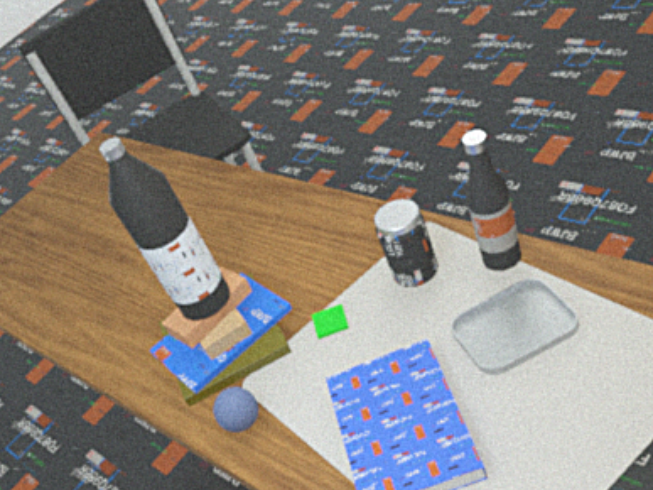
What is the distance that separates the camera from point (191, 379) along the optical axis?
4.016 feet

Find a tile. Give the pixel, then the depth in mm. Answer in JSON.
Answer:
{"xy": [329, 321], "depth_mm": 1255}

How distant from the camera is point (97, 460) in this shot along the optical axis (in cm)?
215.5

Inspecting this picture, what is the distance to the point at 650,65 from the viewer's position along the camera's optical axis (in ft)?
8.742

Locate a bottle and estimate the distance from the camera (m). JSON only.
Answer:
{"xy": [164, 234], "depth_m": 1.116}

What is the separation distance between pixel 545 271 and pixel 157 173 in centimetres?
58.9

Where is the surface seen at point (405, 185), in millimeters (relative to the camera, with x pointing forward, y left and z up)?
(2621, -257, 193)

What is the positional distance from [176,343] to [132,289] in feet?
0.835

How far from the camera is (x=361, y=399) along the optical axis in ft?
3.588

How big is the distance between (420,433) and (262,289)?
0.421 m

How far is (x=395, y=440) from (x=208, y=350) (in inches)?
13.96

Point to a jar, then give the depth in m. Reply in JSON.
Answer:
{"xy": [405, 244], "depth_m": 1.197}

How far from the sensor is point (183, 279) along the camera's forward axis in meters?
1.169

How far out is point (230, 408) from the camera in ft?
3.658

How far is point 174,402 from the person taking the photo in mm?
1245

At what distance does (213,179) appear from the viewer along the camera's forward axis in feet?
5.575

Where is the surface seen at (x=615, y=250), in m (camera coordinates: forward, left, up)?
(2.121, -0.757, -0.018)

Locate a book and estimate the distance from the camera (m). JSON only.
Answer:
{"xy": [402, 431], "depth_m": 1.032}
